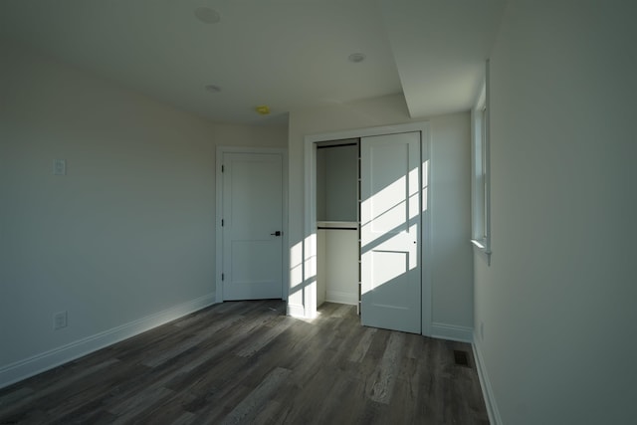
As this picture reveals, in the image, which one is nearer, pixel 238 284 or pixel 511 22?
pixel 511 22

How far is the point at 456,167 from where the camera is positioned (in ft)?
9.17

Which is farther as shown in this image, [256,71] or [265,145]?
[265,145]

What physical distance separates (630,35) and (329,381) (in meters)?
2.28

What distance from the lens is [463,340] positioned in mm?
2771

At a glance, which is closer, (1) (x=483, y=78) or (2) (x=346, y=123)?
(1) (x=483, y=78)

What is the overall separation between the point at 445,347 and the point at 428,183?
1530mm

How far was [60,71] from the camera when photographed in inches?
95.3

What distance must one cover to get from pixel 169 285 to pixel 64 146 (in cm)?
172

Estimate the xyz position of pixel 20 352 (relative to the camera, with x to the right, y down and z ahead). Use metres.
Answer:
(-2.21, 1.04, 2.17)

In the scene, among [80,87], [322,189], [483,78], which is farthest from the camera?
[322,189]

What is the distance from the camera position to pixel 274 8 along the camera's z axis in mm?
1801

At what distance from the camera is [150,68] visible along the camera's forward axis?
2.54 meters

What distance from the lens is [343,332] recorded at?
2.99 meters

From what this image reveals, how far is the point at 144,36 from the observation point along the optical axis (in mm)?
2094

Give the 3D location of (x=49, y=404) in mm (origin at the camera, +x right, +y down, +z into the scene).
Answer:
(-1734, 1237, 1887)

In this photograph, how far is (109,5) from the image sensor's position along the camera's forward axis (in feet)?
5.87

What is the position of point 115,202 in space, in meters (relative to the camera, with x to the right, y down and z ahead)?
(-1.95, -0.10, 2.83)

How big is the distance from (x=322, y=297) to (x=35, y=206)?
10.1 ft

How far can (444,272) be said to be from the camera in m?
2.85

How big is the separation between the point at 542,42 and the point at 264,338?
2.91 meters

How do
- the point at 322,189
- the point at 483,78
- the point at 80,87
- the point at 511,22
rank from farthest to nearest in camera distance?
the point at 322,189
the point at 80,87
the point at 483,78
the point at 511,22

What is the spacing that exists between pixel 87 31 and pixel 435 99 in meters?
2.66
